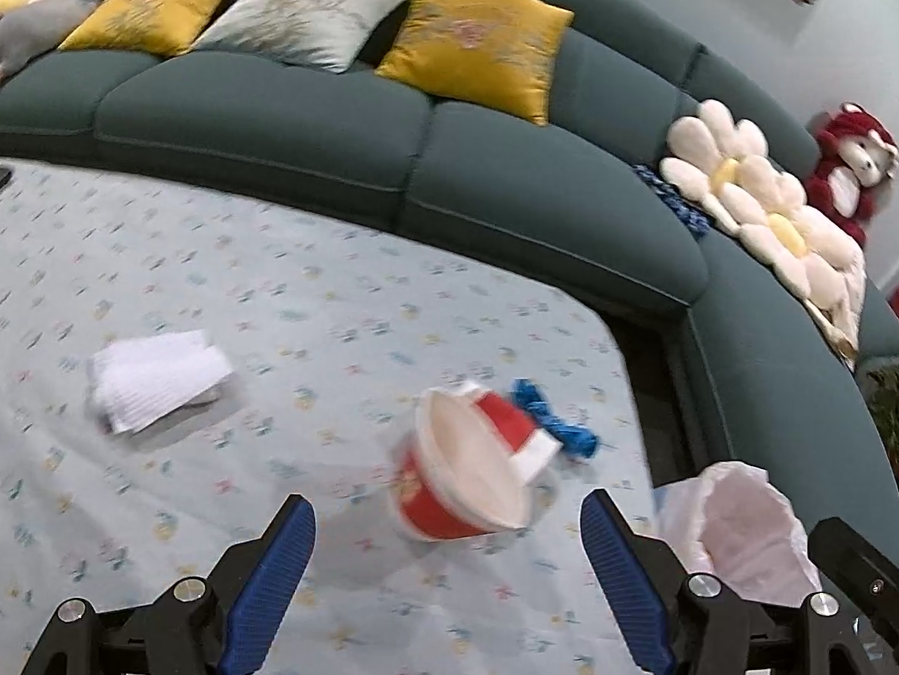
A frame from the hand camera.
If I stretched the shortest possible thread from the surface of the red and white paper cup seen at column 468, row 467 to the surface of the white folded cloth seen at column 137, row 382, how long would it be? 13cm.
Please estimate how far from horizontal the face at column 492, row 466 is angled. 9°.
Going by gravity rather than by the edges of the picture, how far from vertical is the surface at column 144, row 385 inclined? 85°.
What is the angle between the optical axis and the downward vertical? 47°.
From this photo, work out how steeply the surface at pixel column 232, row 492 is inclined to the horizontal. 0°.
